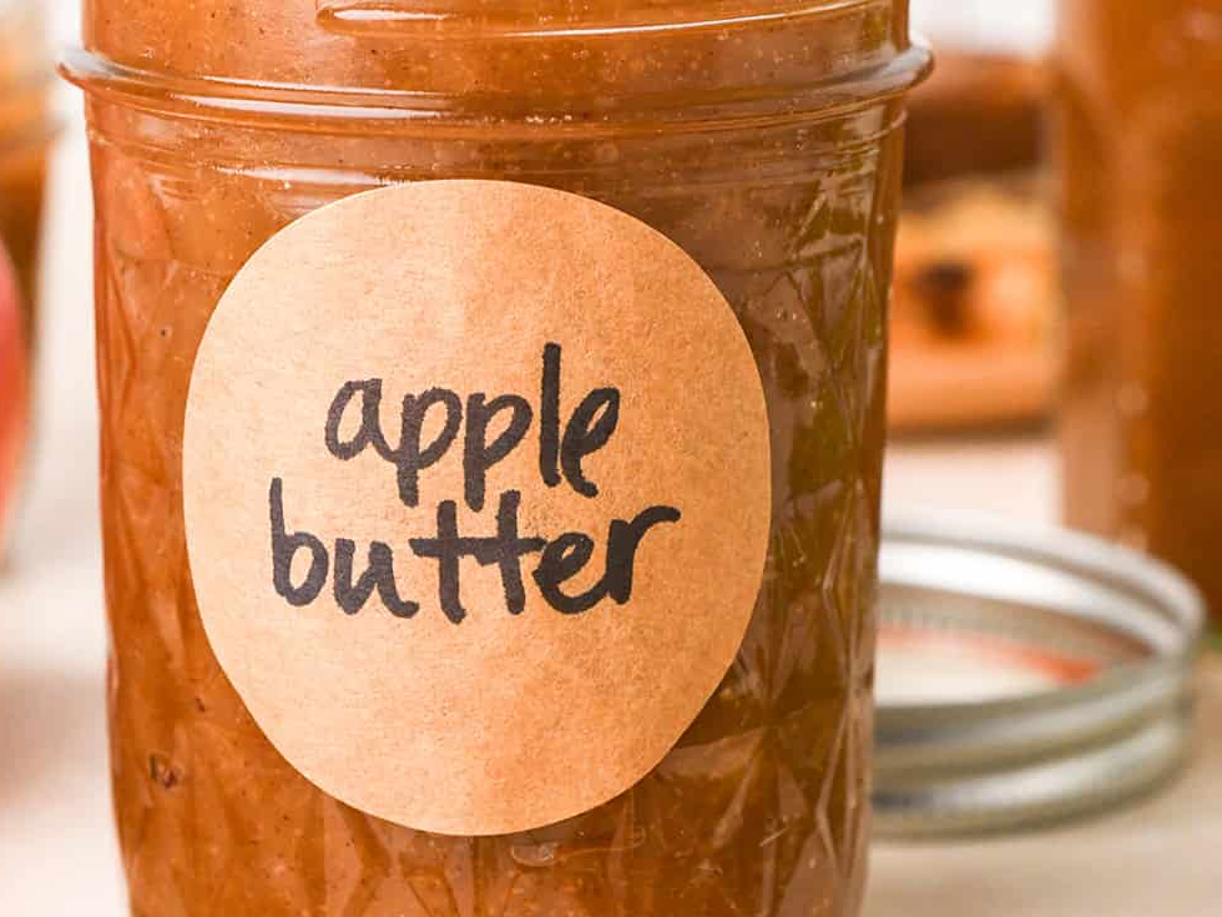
Input: Can I get the width of the round kraft paper label? Roughly is fine. Use a full sentence.
Output: From the image, the width of the round kraft paper label is estimated at 5 centimetres.
Input: how far apart the jar of apple butter @ (533, 222) and the round kraft paper label @ (474, 500)
Roughly is fine. Use a full sentence.
Output: The estimated distance from the round kraft paper label @ (474, 500) to the jar of apple butter @ (533, 222) is 2 centimetres.
